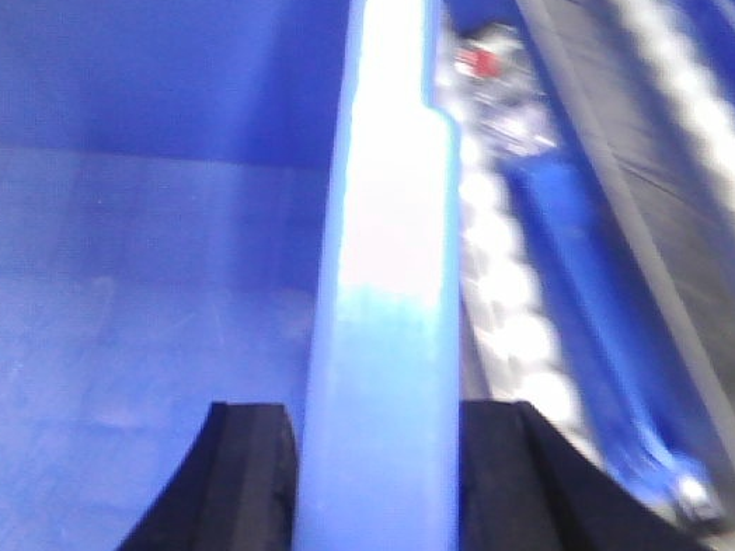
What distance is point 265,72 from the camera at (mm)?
Roughly 290 mm from the viewpoint.
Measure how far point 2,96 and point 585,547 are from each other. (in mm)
Looks like 280 mm.
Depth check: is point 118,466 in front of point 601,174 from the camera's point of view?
yes
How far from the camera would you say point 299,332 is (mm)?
That's 327 mm.
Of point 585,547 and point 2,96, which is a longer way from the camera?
Point 2,96, I'd say.
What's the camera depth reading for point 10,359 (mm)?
About 261 mm.
